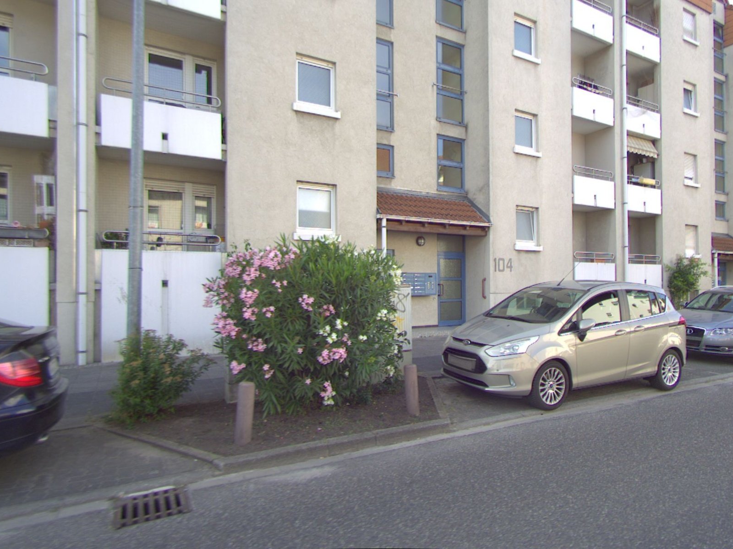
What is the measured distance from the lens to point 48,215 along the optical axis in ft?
27.3

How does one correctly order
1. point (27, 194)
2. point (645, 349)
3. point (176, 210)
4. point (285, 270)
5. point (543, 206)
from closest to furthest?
point (285, 270) → point (645, 349) → point (27, 194) → point (176, 210) → point (543, 206)

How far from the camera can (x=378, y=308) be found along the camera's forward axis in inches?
226

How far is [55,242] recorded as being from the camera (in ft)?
26.5

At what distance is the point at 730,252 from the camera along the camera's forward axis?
19274 mm

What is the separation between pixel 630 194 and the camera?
15737 millimetres

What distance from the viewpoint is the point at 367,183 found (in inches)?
430

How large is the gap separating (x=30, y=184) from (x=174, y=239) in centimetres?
279

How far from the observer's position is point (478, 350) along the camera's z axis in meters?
5.63

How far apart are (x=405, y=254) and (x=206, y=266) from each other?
17.9 feet

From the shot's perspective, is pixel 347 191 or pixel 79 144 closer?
pixel 79 144

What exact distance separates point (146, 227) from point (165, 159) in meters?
1.51

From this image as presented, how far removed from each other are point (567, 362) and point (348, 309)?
289 centimetres

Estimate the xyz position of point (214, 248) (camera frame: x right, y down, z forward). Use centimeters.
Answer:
(-317, -53, 963)

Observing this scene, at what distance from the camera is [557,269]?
13.9 meters

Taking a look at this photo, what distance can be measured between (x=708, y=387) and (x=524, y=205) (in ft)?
25.5

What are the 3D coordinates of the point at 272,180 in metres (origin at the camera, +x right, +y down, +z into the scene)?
(-2.00, -1.93, 9.81)

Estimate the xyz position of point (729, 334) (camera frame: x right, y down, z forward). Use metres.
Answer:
(7.01, 1.12, 8.38)

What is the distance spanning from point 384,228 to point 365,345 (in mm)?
6355

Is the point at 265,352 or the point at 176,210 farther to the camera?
the point at 176,210

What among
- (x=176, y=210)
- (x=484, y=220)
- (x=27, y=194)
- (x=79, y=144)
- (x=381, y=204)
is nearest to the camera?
(x=79, y=144)

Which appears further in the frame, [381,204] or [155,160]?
[381,204]

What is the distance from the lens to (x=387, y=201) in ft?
38.1
